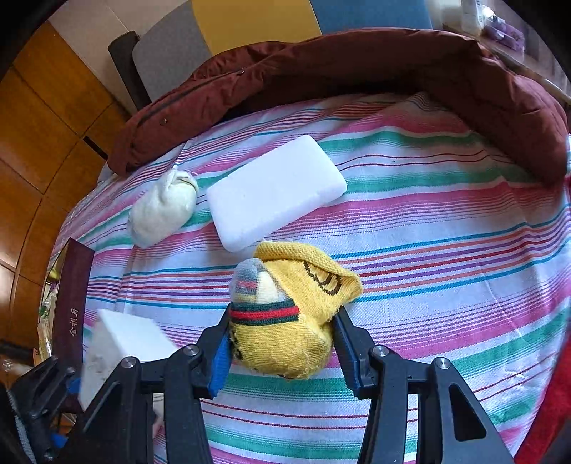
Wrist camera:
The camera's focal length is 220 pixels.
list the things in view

Black gripper fingers, a yellow bundle, white blocky items, a cream bundle, a striped cloth and a brown fabric roll.

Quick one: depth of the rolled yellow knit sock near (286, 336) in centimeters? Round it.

8 centimetres

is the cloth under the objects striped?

Yes, it's striped.

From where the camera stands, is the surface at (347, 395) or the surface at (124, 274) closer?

The surface at (347, 395)

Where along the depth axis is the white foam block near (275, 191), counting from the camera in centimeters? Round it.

15 centimetres

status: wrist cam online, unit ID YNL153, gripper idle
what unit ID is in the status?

YNL153

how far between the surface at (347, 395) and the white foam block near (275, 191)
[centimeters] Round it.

14 centimetres

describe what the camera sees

A black gripper is over a fuzzy yellow bundle on a striped cloth, with white blocky items and a cream bundle nearby and a long brown fabric roll behind.

